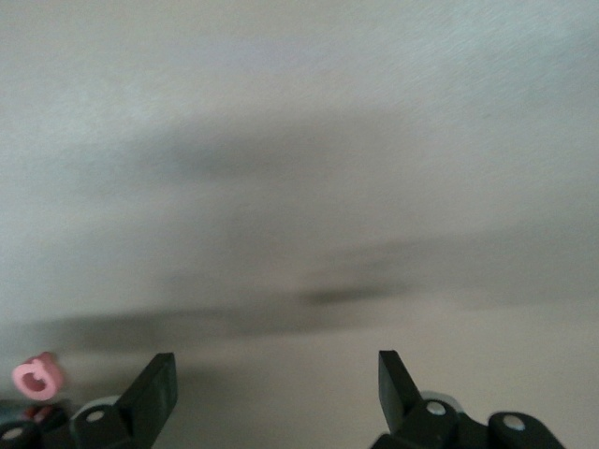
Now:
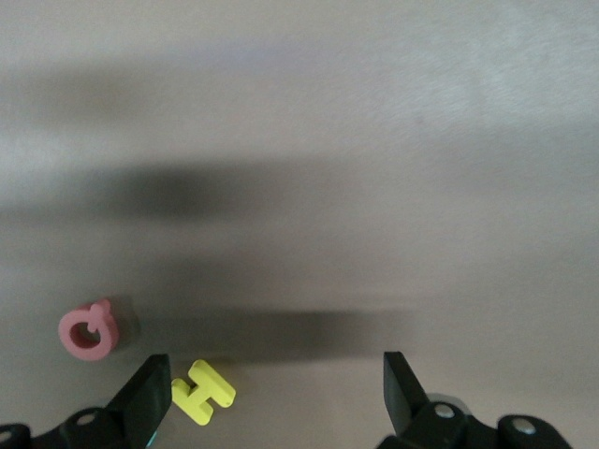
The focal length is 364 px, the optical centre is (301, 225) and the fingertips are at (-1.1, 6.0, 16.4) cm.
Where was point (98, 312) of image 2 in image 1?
[40, 365]
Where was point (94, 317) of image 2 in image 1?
[37, 368]
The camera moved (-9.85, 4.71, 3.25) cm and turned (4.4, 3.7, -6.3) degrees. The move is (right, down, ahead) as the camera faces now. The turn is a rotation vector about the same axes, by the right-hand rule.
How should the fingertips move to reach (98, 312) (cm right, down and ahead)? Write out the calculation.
Same point in image 1: (40, 365)
Lens distortion: small
With the camera's turn undone = (40, 365) rotated by (-4.4, -3.7, 6.3) degrees = (-23, 373)
Disparity in x = -23 - 98 = -121 px
Pixels from centre = -23 - 301 = -324 px
Depth = (focal length × move right - pixels from centre × move ahead) / disparity = (364 × (-9.85) - (-324) × 3.25) / (-121) = (-3585.4 - (-1053)) / (-121) = -2532.4 / (-121) = 20.9 cm
Right of the camera ≈ -11.8 cm
Down from the camera ≈ 5.1 cm
From the fingertips = (right, down, depth) - fingertips = (-11.8, 5.1, 20.9) - (-1.1, 6.0, 16.4) = (-10.7, -0.9, 4.5) cm
Between the fingers? no
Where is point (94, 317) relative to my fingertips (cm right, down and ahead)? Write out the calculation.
Same point in image 1: (37, 368)
Lens distortion: small
With the camera's turn undone = (37, 368) rotated by (-4.4, -3.7, 6.3) degrees = (-27, 376)
Disparity in x = -27 - 94 = -121 px
Pixels from centre = -27 - 301 = -328 px
Depth = (focal length × move right - pixels from centre × move ahead) / disparity = (364 × (-9.85) - (-328) × 3.25) / (-121) = (-3585.4 - (-1066)) / (-121) = -2519.4 / (-121) = 20.8 cm
Right of the camera ≈ -12.0 cm
Down from the camera ≈ 5.3 cm
From the fingertips = (right, down, depth) - fingertips = (-12.0, 5.3, 20.8) - (-1.1, 6.0, 16.4) = (-10.9, -0.7, 4.4) cm
Between the fingers? no
